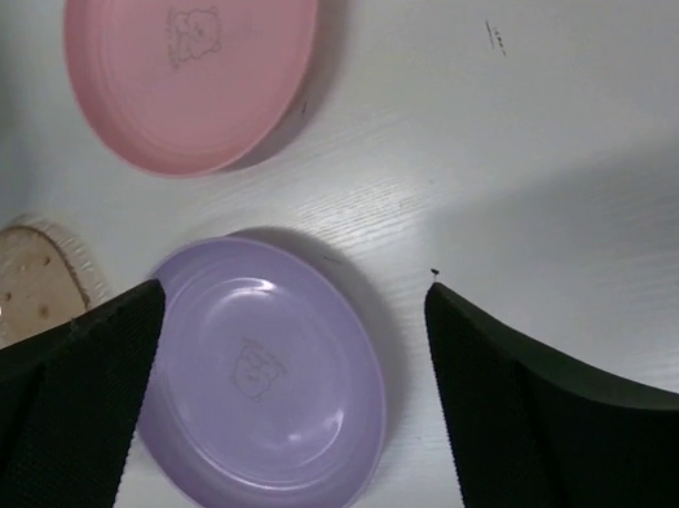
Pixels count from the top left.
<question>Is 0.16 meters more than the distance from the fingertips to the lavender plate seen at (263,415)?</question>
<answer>nope</answer>
